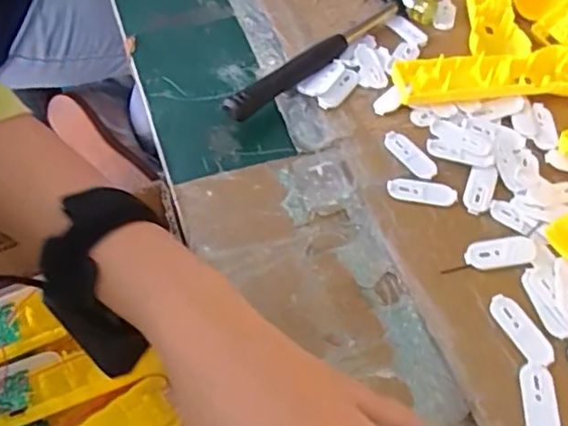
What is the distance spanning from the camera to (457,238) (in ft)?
1.410

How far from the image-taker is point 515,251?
1.384ft

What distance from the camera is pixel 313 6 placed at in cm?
58.5

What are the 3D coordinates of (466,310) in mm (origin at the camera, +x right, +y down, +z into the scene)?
(122, 65, 400)

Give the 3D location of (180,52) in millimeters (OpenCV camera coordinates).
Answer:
(-95, -147, 550)

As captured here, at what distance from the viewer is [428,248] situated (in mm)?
429

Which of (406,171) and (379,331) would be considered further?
(406,171)

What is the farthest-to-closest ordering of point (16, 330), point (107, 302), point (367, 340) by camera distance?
1. point (16, 330)
2. point (367, 340)
3. point (107, 302)

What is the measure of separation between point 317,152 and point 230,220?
0.301 ft

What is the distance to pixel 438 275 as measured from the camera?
0.418 metres

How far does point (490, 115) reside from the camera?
19.58 inches

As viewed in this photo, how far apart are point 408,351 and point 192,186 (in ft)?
0.663

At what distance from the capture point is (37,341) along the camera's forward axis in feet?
1.427

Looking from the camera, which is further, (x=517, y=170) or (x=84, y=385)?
(x=517, y=170)

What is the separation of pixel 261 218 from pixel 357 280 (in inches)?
3.39

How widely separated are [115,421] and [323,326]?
0.154 metres

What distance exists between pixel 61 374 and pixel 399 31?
16.41 inches

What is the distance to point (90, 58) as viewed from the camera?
0.879 metres

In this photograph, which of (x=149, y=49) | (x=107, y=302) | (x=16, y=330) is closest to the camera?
(x=107, y=302)

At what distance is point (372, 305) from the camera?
0.408 meters

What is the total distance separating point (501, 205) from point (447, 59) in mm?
144

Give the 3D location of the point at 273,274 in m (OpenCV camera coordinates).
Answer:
(-0.008, 0.043, 0.423)

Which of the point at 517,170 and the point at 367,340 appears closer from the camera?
the point at 367,340
